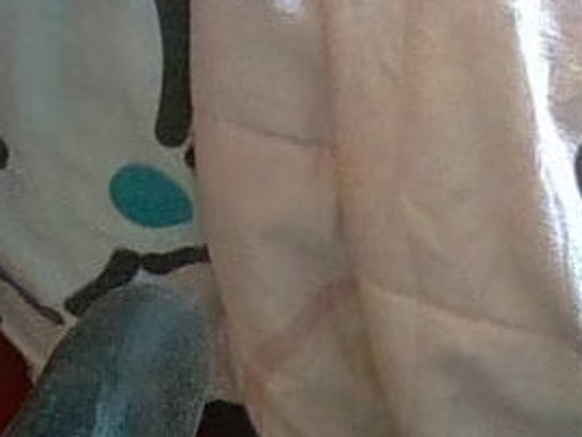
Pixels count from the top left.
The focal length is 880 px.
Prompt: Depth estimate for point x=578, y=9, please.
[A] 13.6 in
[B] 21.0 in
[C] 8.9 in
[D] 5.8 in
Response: C

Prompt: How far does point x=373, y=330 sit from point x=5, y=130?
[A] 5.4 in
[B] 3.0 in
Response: A

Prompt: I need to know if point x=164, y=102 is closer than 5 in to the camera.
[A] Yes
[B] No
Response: B

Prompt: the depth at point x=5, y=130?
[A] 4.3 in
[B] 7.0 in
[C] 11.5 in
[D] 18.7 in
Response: C

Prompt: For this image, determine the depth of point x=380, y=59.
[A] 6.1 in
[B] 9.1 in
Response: B

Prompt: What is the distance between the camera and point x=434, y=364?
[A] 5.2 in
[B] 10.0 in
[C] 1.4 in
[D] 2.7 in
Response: B

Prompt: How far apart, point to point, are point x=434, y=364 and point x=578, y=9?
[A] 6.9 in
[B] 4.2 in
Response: B

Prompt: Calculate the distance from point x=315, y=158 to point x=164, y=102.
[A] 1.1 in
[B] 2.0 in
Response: B

